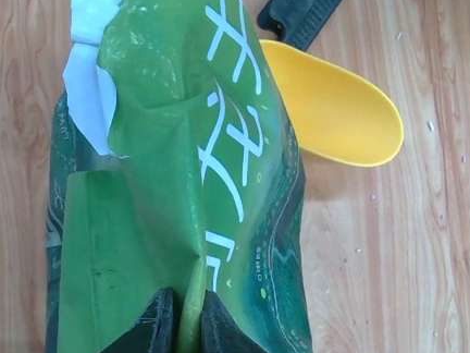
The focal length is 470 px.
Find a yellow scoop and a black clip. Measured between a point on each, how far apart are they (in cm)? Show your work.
Yellow scoop: pixel (346, 121), depth ≈ 29.3 cm
Black clip: pixel (295, 14), depth ≈ 33.8 cm
Difference across the image ≈ 9.2 cm
Depth difference = 33.8 - 29.3 = 4.5 cm
Straight-line distance = √(difference across the image² + depth difference²) = √(9.2² + 4.5²) = 10.2 cm
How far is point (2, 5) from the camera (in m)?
0.345
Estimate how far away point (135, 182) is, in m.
0.140
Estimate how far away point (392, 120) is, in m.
0.289
